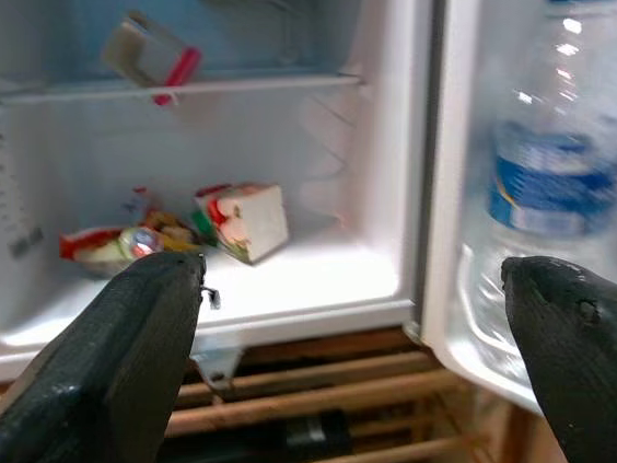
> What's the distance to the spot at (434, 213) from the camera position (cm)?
Approximately 33.3 cm.
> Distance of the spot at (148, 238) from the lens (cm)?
Approximately 44.7 cm.
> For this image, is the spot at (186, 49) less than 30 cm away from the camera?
No.
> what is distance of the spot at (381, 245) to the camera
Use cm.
Approximately 45.8 cm.
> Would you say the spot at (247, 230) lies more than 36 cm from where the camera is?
Yes.
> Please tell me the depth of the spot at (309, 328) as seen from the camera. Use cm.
Approximately 41.5 cm.
